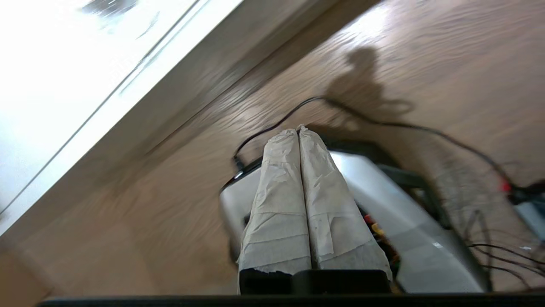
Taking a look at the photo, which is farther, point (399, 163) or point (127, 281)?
point (127, 281)

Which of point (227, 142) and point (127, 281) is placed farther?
point (127, 281)

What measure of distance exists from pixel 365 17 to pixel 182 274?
1.128 meters

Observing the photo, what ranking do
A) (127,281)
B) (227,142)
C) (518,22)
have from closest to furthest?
(518,22), (227,142), (127,281)

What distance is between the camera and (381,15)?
2.115 ft

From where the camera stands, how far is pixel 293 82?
0.760 metres

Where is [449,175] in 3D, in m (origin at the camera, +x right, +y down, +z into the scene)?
(0.482, 0.055, 0.750)

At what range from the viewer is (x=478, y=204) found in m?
0.760

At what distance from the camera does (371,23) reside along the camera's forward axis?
2.153ft

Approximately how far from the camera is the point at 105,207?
111.6 cm

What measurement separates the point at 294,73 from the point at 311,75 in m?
0.047

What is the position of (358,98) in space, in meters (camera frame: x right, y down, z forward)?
(0.225, -0.151, 0.731)

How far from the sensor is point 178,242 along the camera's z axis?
108.6cm

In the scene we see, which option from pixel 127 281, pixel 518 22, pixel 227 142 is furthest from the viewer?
pixel 127 281

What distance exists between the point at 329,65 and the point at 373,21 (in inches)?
5.50

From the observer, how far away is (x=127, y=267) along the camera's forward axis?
48.44 inches

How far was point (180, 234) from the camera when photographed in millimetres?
1068

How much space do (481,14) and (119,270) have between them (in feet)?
5.115

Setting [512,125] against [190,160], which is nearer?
[512,125]

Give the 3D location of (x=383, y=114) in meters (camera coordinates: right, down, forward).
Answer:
(0.292, -0.107, 0.731)

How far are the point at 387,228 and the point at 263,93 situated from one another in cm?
47.4

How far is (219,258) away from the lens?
1060 mm

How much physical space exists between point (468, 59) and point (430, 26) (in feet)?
0.379
